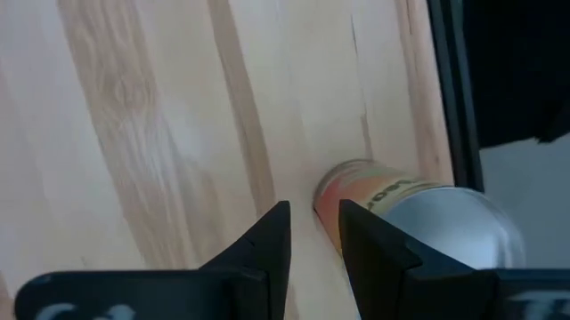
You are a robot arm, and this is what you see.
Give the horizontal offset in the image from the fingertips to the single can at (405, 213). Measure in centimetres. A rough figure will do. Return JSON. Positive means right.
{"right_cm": 4}
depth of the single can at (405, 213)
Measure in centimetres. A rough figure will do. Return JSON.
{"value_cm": 11}
